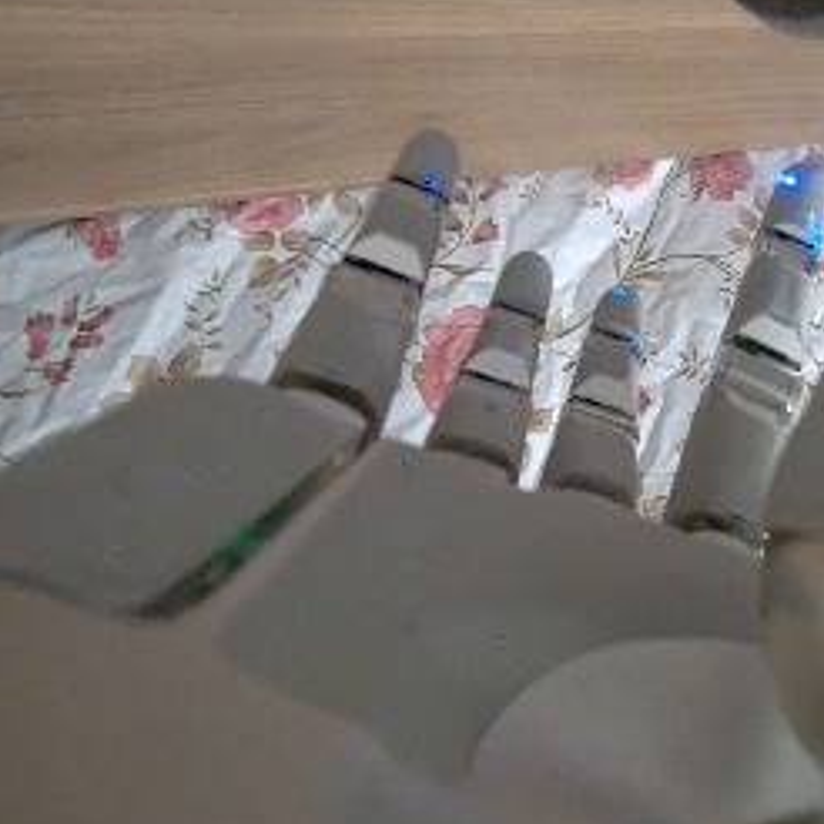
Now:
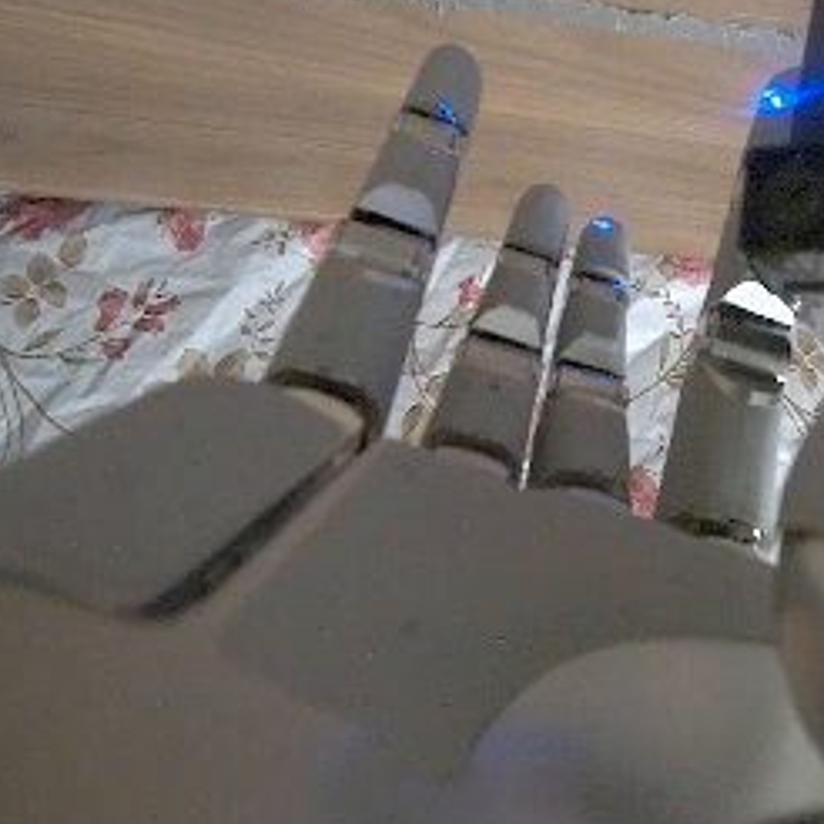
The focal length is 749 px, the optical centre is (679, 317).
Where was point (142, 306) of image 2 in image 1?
[74, 324]
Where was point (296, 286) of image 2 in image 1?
[235, 271]
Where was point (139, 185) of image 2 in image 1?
[40, 198]
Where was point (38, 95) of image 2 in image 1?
out of view
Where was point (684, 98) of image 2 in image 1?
out of view
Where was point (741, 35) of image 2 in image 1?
out of view
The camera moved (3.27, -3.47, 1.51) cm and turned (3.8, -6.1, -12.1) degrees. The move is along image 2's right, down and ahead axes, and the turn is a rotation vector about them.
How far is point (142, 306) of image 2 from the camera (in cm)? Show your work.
Match in image 1: (74, 324)
Lens distortion: small
Without the rotation = (74, 324) rotated by (-3.8, 6.1, 12.1) degrees = (202, 262)
Disparity in x = 202 - 142 = 60 px
Pixels from centre = 202 - 679 = -477 px
Depth = (focal length * move right - pixels from centre * move ahead) / disparity = (749 * 3.27 - (-477) * 1.51) / 60 = (2449.23 - (-720.27)) / 60 = 3169.5 / 60 = 52.8 cm
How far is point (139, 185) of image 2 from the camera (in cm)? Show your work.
Match in image 1: (40, 198)
Lens distortion: small, but non-square pixels can throw off triangulation
Depth ~ 51.7 cm
